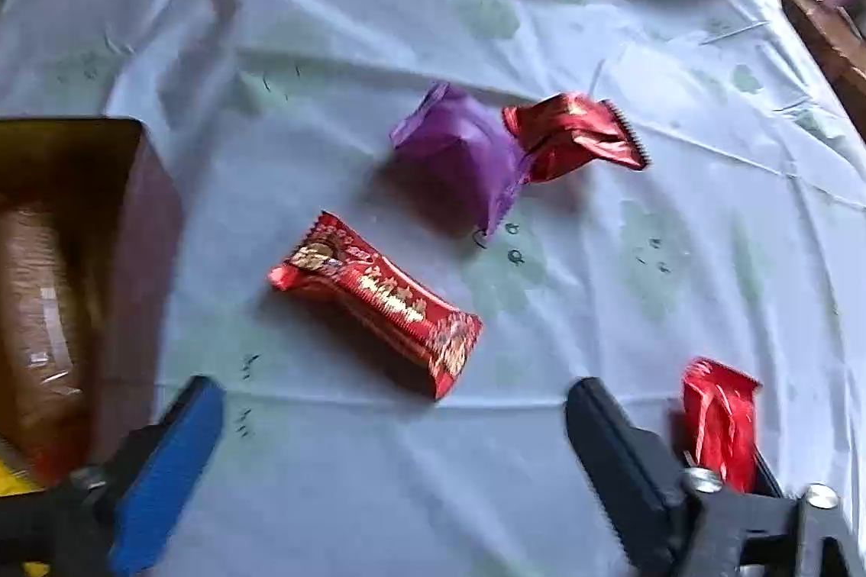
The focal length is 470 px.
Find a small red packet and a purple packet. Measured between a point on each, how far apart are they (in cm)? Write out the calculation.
Small red packet: at (336, 265), depth ≈ 17.4 cm
Purple packet: at (463, 145), depth ≈ 19.1 cm
Offset in the image plane ≈ 7.1 cm
Depth offset = 19.1 − 17.4 = 1.7 cm
Distance = √(offset in the image plane² + depth offset²) = √(7.1² + 1.7²) = 7.3 cm
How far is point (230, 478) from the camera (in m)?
0.144
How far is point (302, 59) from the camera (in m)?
0.225
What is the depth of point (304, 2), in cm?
24.8
